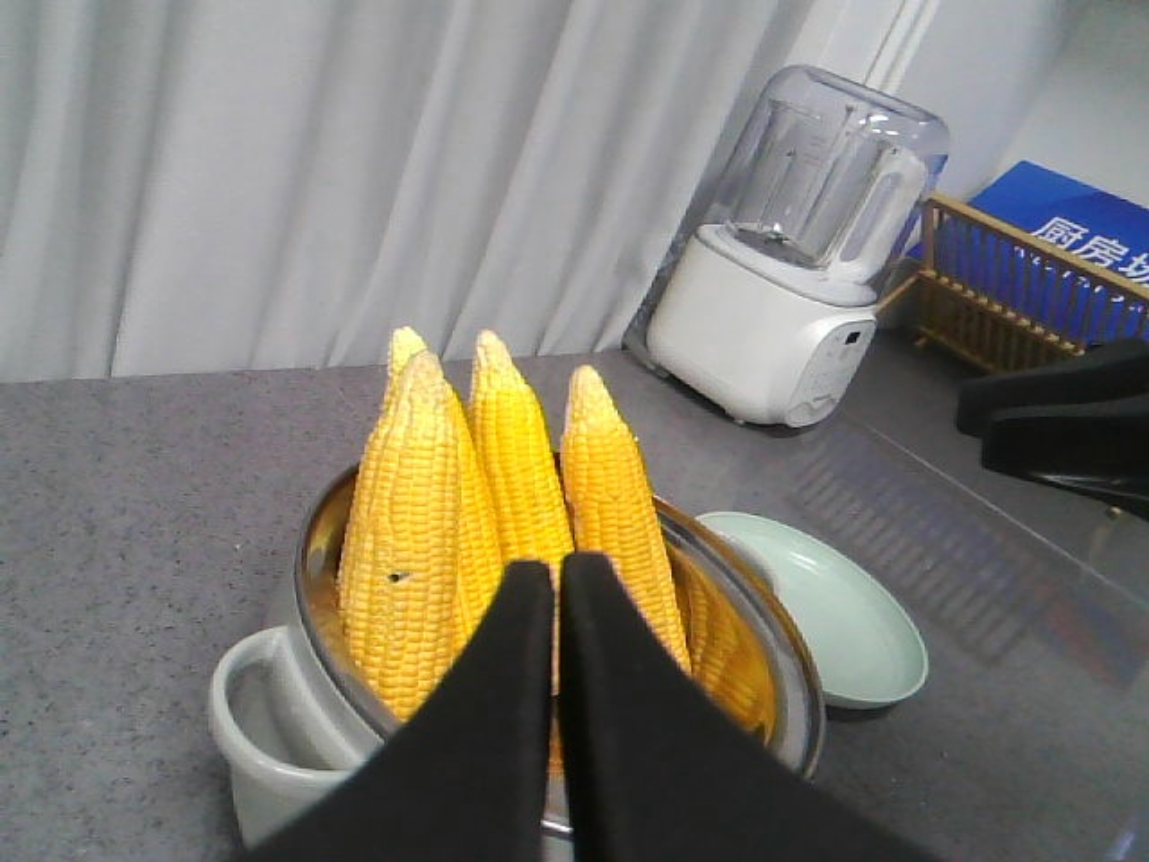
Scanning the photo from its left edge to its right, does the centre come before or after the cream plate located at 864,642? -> Before.
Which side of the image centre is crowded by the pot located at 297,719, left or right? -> Left.
